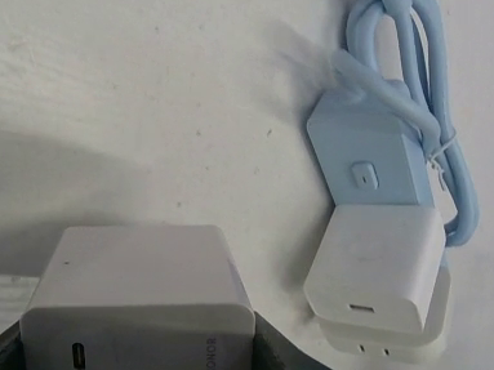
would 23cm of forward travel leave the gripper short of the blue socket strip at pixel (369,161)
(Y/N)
N
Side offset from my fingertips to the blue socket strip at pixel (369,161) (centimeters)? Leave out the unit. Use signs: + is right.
10.3
